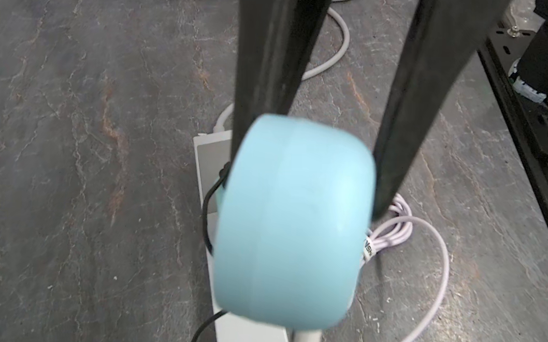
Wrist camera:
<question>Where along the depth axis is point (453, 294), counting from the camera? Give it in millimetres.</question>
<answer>259 mm</answer>
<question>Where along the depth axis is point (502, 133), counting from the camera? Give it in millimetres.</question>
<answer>347 mm</answer>
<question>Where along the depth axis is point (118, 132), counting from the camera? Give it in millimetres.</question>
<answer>357 mm</answer>
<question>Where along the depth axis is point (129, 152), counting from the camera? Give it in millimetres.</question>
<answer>343 mm</answer>
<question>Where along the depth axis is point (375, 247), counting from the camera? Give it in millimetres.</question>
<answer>269 mm</answer>
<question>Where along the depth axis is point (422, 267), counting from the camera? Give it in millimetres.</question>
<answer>271 mm</answer>
